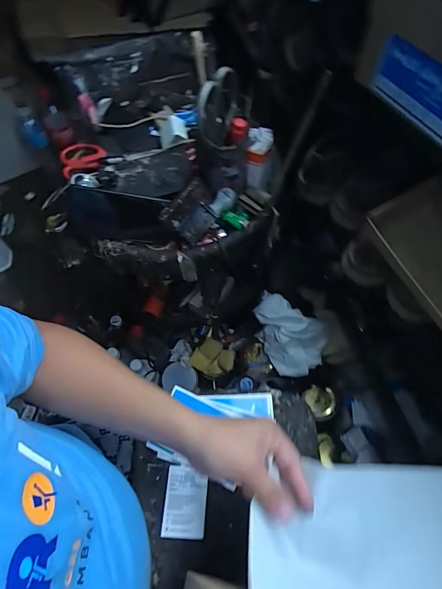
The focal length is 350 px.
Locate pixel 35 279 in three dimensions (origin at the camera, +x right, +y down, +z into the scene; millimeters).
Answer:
(-624, -50, 1181)

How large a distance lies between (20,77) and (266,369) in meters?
1.171

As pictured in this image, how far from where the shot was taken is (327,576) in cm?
33.4

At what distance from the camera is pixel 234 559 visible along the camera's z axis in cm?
41.5

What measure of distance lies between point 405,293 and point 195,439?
0.399 metres

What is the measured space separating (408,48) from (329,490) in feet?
1.598

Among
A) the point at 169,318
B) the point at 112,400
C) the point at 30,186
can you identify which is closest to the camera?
the point at 112,400

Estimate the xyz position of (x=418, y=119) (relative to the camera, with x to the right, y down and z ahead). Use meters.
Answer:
(0.242, -0.214, 0.429)

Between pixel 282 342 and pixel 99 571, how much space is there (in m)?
0.635

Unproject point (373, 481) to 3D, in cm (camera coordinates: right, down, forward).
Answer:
(15.9, 19.5, 36.5)

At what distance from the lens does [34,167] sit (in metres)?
1.265

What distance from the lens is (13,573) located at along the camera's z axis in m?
0.204

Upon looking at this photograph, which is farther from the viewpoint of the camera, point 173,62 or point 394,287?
point 173,62

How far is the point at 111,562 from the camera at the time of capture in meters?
0.318

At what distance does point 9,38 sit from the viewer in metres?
1.062

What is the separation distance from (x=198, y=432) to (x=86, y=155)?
53.6cm

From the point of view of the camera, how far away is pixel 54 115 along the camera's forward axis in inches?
46.08

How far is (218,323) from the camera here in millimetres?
994

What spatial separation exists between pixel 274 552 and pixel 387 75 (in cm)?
54.7

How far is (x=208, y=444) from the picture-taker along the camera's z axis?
1.189 ft

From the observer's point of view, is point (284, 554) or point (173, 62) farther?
point (173, 62)

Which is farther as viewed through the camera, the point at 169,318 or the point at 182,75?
the point at 182,75

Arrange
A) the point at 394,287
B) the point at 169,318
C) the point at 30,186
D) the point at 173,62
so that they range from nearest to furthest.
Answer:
the point at 394,287, the point at 169,318, the point at 173,62, the point at 30,186
